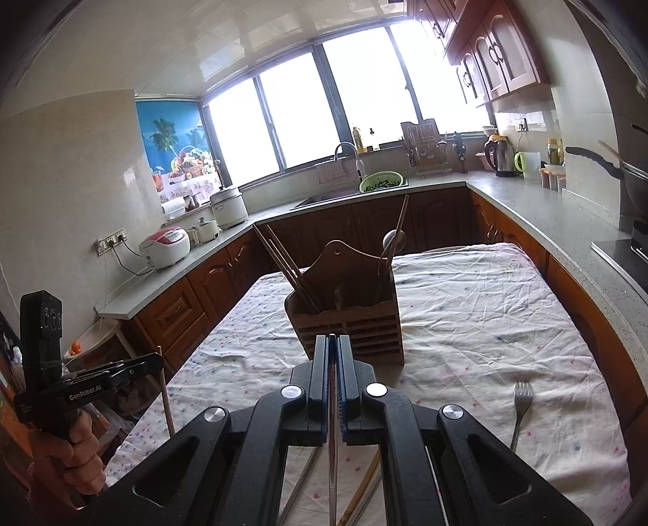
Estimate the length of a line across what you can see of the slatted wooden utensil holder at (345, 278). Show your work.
Actual size ≈ 14.9 cm
Opposite edges: (285, 300), (397, 302)
Apparent size = √((397 − 285)² + (302 − 300)²) = 112 px
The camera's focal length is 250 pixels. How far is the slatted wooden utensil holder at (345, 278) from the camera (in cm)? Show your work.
Depth = focal length × actual size / apparent size = 250 × 14.9 / 112 = 33.3 cm
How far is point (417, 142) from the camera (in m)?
1.498
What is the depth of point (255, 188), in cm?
224.8
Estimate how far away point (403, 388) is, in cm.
31.1
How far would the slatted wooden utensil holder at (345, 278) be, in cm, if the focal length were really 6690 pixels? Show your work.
Depth = focal length × actual size / apparent size = 6690 × 14.9 / 112 = 890.0 cm
